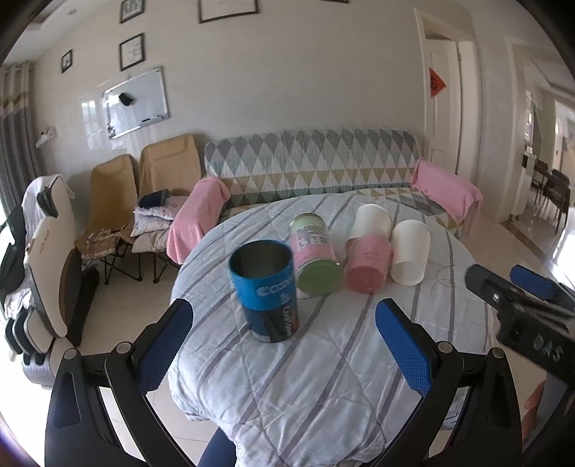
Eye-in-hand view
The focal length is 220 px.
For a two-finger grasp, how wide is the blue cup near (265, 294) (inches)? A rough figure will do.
around 2 inches
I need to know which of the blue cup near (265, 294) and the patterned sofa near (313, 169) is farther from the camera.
the patterned sofa
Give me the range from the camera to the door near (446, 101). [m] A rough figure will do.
around 1.72 meters
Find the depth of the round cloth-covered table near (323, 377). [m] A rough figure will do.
around 0.20 meters
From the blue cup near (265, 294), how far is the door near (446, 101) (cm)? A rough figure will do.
around 300 centimeters
